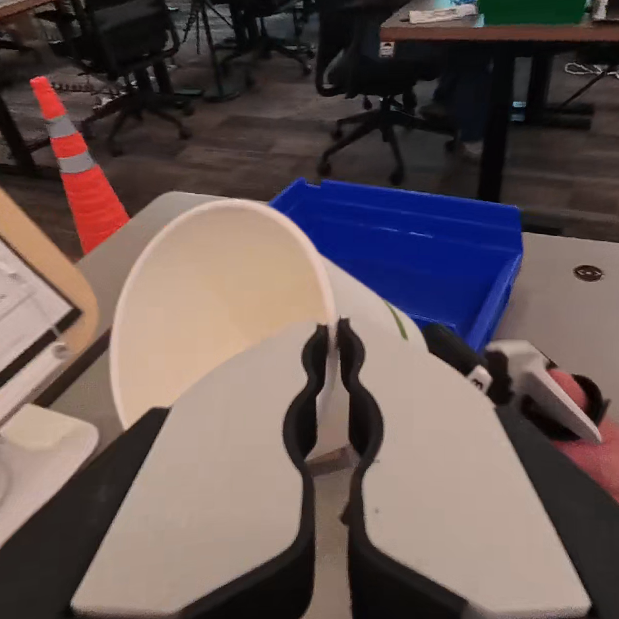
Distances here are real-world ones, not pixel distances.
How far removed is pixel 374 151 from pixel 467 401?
274.2 centimetres

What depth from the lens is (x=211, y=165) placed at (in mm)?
2854

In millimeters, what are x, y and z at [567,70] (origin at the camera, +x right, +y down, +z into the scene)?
(1571, -1415, 3265)

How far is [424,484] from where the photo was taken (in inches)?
3.01

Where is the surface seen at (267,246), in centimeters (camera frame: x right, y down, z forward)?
(-1.2, -1.8, 16.2)

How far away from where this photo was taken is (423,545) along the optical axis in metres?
0.067

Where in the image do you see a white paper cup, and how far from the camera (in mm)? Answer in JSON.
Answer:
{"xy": [219, 310], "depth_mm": 177}

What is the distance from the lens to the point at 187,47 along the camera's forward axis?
4.714m

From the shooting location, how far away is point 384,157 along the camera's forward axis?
2628 mm

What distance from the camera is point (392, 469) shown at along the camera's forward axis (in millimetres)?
80

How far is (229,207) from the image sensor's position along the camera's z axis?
6.21 inches

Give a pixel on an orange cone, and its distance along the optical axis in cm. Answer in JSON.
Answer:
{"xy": [82, 180], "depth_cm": 191.1}

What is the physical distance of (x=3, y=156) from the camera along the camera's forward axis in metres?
3.317

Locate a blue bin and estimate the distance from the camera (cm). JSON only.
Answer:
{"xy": [425, 262], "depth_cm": 67.5}

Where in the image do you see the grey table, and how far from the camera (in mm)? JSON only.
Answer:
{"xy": [576, 318], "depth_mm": 581}
